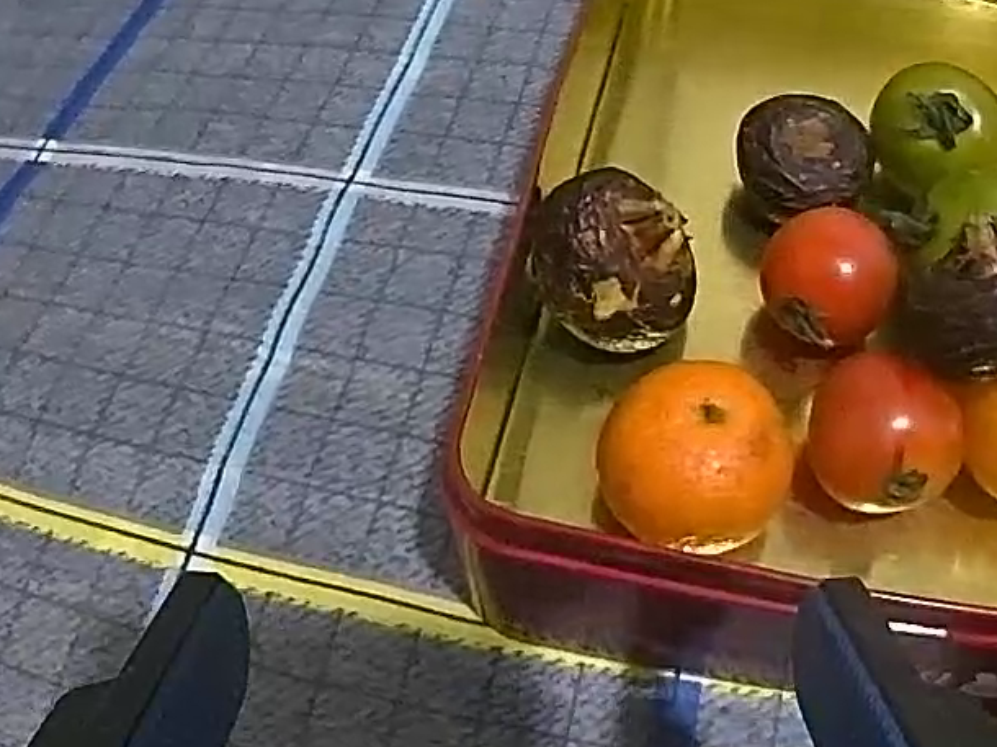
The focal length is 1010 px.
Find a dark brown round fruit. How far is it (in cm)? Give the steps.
Pixel: (607, 255)
Endpoints: (556, 317), (670, 202)
Size in pixels = √((670 - 556)² + (317 - 202)²) = 162 px
Actual size ≈ 3.4 cm
Depth = focal length · actual size / size in pixels = 1010 · 3.4 / 162 = 21.2 cm
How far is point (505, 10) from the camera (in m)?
0.31
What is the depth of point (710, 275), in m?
0.24
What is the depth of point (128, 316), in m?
0.24
